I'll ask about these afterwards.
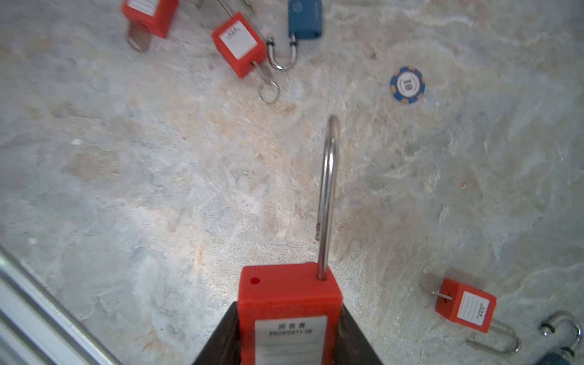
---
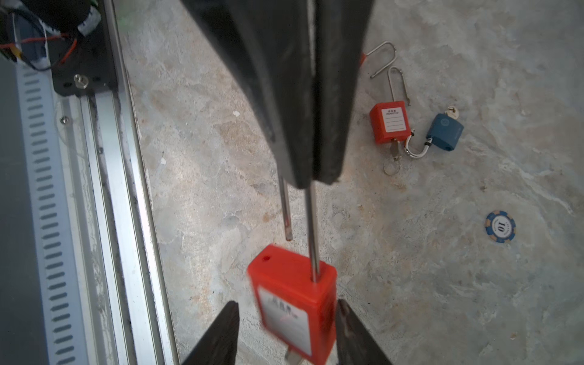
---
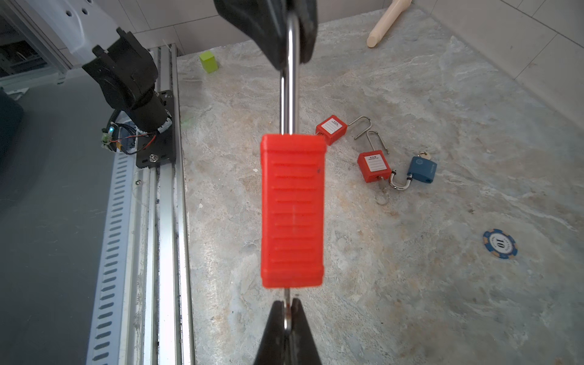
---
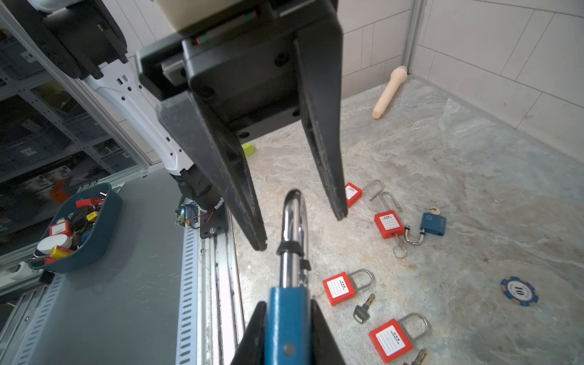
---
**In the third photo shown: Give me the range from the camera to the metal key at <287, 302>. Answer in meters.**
0.087

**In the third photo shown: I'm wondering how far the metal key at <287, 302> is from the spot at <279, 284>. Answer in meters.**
0.026

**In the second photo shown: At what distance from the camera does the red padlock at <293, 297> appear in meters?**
0.078

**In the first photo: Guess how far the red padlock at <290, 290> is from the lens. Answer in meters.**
0.073

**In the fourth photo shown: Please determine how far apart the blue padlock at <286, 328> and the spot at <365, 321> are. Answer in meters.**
0.341

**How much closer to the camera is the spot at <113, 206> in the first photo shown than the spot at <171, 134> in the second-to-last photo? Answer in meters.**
0.186

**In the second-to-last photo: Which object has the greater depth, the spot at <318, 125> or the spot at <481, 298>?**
spot at <318, 125>

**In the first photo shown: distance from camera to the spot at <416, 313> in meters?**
0.238

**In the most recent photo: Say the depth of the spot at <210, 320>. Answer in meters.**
0.394

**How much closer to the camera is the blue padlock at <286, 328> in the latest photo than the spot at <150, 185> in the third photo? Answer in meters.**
0.306

